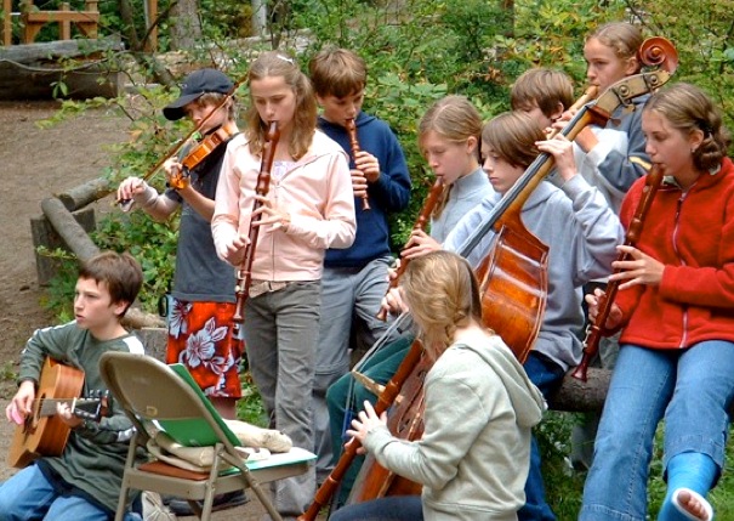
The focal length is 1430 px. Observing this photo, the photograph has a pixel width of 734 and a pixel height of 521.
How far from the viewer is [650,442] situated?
4.35 metres

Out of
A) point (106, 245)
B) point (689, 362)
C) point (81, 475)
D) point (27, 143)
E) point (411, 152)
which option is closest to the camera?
point (689, 362)

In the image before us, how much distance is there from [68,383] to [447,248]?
144 centimetres

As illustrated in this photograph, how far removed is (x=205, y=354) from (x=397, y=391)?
1.69 meters

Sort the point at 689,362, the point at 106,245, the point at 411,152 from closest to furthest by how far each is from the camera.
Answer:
the point at 689,362
the point at 411,152
the point at 106,245

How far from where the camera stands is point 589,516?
14.0 ft

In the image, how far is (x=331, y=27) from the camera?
862 centimetres

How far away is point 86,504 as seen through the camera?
16.6 ft

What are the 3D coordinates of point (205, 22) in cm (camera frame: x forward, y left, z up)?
(1016, 115, 169)

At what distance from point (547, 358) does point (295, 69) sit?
164cm

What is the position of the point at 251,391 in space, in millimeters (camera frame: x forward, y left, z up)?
(7551, 609, -693)

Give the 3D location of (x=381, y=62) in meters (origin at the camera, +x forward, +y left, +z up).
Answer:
(8.40, -0.09, 1.16)

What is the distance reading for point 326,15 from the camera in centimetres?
870

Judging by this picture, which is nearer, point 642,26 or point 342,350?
point 342,350

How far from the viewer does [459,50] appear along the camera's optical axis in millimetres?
8672

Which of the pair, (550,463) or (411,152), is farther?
(411,152)

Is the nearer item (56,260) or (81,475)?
(81,475)

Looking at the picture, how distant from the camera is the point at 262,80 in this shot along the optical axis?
5.56 m

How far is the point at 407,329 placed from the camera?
206 inches

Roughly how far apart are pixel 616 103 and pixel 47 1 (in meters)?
13.6

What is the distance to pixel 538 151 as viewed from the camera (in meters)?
4.80

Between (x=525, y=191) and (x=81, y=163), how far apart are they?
8589 millimetres

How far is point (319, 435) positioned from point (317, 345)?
45cm
